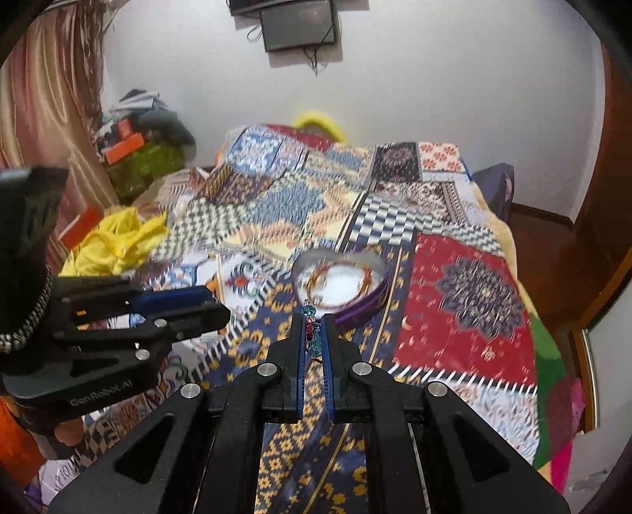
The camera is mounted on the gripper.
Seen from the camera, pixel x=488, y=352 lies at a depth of 167 mm.
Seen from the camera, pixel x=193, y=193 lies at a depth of 735 mm.
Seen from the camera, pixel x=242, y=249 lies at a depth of 310 mm.
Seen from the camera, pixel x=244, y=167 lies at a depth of 605 mm.
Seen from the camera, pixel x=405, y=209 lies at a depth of 363 mm.
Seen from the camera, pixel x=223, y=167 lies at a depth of 578 mm.
